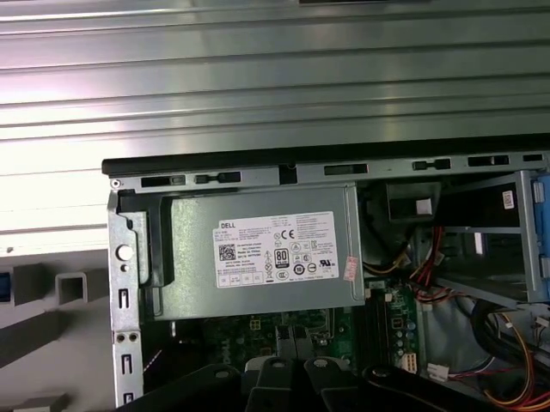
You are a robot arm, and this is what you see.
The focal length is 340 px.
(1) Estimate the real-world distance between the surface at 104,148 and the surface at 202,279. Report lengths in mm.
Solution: 244
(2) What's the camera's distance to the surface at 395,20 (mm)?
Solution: 392
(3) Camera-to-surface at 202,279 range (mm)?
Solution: 214
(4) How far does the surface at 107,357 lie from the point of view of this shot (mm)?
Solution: 358
